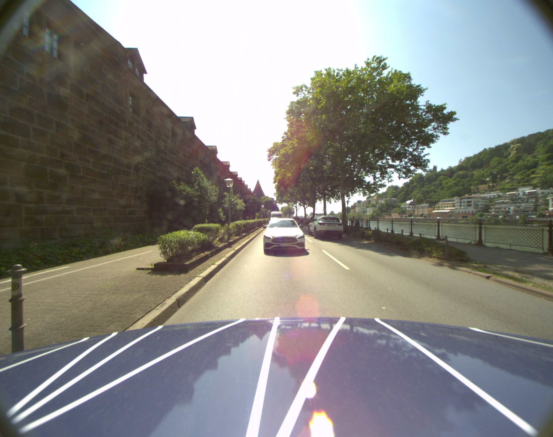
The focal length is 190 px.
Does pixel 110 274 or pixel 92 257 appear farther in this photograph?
pixel 92 257

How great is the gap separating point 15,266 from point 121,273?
2466 millimetres

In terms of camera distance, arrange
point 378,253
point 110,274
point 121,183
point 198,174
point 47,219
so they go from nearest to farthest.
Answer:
point 110,274 < point 47,219 < point 378,253 < point 121,183 < point 198,174

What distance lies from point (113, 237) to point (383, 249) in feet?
41.0

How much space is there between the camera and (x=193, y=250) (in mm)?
5794

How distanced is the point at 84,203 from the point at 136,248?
8.41 ft

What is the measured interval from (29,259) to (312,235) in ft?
44.1

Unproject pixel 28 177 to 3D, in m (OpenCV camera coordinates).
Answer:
(-7.58, -1.31, 5.90)

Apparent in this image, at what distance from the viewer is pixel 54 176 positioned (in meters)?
6.67

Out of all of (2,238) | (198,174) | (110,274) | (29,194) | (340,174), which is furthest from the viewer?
(340,174)

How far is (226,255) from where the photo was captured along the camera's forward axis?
7.43 m

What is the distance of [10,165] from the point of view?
5590 mm

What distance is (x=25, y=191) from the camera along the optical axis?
233 inches

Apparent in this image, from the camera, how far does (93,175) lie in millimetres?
8131

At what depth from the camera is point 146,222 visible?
11489mm

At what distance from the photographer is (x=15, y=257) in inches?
199

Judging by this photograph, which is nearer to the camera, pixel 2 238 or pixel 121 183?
pixel 2 238

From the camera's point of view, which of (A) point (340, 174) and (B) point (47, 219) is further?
(A) point (340, 174)

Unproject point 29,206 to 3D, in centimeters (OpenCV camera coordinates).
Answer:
(-765, -45, 600)

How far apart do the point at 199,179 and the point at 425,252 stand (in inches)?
569

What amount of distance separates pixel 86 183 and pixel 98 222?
1662 millimetres

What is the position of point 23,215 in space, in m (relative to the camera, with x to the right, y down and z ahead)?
(-7.71, -0.15, 5.89)

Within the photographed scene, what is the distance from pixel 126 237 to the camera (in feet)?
32.3
